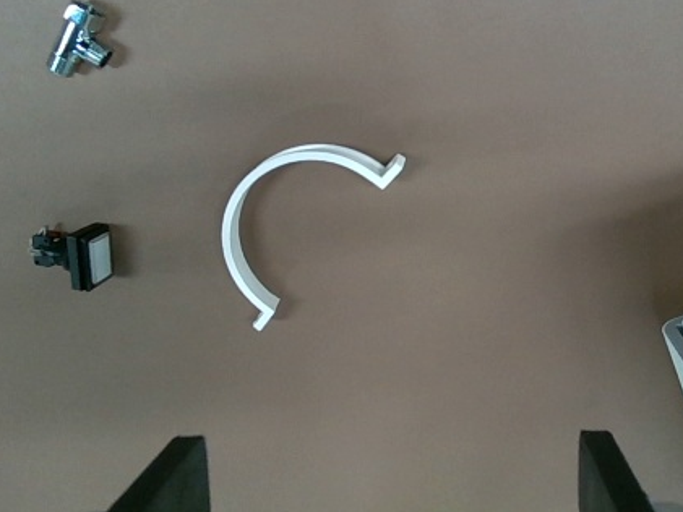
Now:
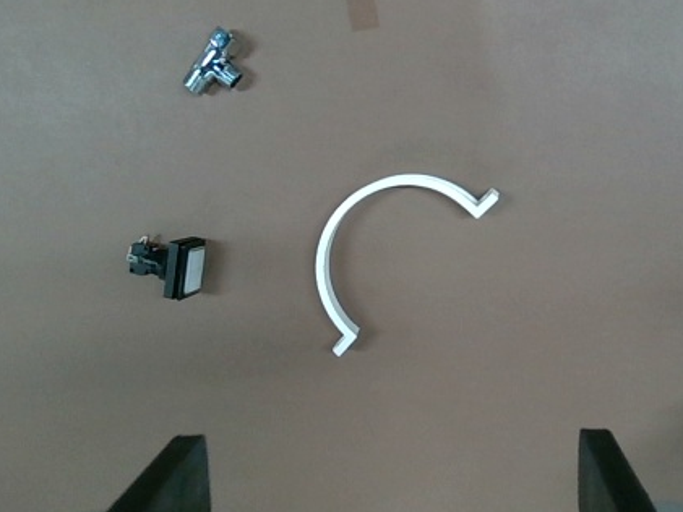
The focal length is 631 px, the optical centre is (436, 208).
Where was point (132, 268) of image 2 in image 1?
[36, 260]
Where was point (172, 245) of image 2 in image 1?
[70, 238]
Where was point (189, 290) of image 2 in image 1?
[97, 280]
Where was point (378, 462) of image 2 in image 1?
[315, 419]
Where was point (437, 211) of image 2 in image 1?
[343, 180]
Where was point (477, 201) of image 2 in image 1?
[383, 169]
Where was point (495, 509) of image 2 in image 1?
[432, 452]
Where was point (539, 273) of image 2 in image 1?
[455, 234]
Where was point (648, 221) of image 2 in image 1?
[566, 175]
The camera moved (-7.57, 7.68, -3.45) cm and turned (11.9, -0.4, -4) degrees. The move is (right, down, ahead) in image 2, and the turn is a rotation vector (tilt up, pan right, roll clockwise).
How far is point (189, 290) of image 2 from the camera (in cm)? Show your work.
In image 1: (97, 280)
Lens distortion: small
With the camera's turn undone = (97, 280) rotated by (-11.9, 0.4, 4) degrees = (79, 392)
Shift in x = 79 − 189 = -110 px
Pixels from centre = 79 − 436 = -357 px
Depth = (focal length × move right − pixels from centre × move ahead) ÷ shift = (631 × (-7.57) − (-357) × (-3.45)) ÷ (-110) = (-4776.67 − 1231.65) ÷ (-110) = -6008.32 ÷ (-110) = 54.6 cm
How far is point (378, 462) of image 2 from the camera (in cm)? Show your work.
In image 1: (315, 419)
Lens distortion: small
With the camera's turn undone = (315, 419) rotated by (-11.9, 0.4, 4) degrees = (287, 567)
Shift in y = 567 − 462 = 105 px
Pixels from centre = 567 − 208 = 359 px
Depth = (focal length × move down − pixels from centre × move ahead) ÷ shift = (631 × 7.68 − 359 × (-3.45)) ÷ 105 = (4846.08 − (-1238.55)) ÷ 105 = 6084.63 ÷ 105 = 57.9 cm
